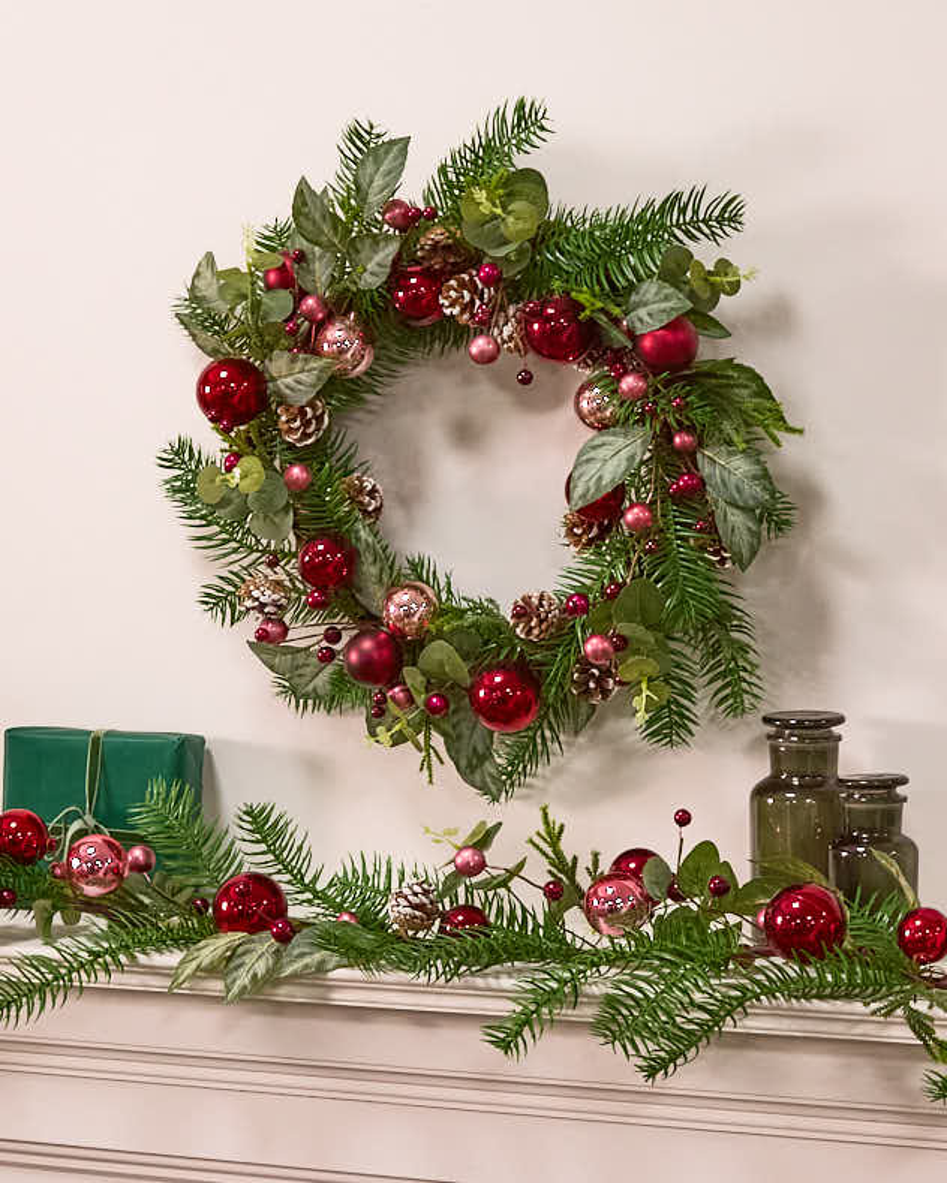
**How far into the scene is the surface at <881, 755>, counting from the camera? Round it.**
Around 164 centimetres.

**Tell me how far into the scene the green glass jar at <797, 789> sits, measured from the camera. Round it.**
156 centimetres from the camera.

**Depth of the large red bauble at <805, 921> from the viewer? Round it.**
It's about 146 centimetres away.

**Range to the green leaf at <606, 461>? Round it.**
159 centimetres from the camera.

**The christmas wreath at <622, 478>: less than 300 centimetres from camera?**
yep

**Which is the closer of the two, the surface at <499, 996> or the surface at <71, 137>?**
The closer one is the surface at <499, 996>.

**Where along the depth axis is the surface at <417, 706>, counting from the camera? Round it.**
It's about 165 centimetres away.

